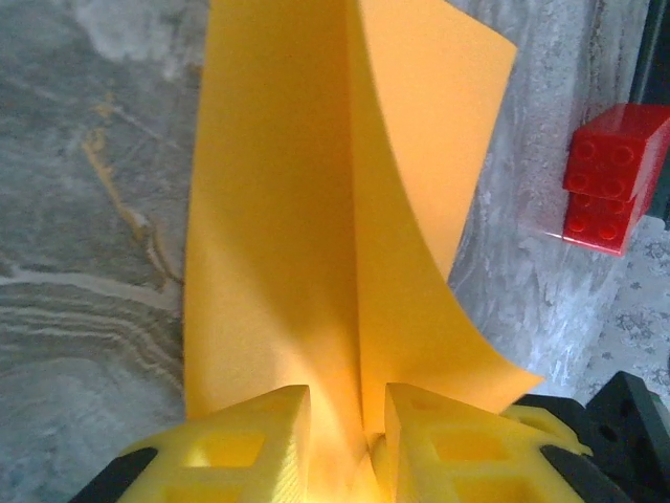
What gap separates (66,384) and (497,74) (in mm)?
138

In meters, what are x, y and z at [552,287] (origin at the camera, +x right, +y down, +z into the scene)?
(0.143, 0.024, 0.276)

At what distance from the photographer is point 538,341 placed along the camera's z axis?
0.971ft

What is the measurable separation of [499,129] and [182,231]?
118 millimetres

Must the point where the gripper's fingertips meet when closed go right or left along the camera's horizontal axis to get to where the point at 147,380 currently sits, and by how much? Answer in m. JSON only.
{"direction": "left", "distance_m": 0.036}

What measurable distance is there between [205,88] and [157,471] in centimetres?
5.7

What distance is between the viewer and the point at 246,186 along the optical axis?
0.245 ft

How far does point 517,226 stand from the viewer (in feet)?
0.620

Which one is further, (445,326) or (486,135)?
(486,135)

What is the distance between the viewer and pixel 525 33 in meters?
0.136

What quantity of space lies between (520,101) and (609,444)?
0.120 m

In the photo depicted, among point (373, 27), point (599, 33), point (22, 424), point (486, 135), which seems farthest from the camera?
point (599, 33)

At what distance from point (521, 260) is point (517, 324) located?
5.3 cm

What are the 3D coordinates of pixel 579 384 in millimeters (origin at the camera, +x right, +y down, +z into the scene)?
(341, 188, 580)

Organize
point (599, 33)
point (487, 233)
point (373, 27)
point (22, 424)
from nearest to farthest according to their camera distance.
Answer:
point (22, 424)
point (373, 27)
point (487, 233)
point (599, 33)

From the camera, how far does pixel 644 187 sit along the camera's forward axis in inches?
8.72

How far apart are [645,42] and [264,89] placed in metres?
0.282

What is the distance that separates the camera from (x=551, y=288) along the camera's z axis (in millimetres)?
273

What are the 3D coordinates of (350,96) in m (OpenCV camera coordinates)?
(0.002, -0.033, 0.086)

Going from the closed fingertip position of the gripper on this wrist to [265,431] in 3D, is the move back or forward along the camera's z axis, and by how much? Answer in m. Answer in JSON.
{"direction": "back", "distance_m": 0.024}

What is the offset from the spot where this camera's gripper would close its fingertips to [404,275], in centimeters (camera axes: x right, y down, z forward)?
(1.4, -3.0, 0.6)

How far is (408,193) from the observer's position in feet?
0.376

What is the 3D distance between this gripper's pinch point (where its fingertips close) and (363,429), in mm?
44

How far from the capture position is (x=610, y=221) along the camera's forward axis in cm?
22.7

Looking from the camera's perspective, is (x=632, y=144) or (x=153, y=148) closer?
(x=153, y=148)

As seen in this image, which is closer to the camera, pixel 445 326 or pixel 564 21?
pixel 445 326

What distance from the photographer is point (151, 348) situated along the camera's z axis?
7.1cm
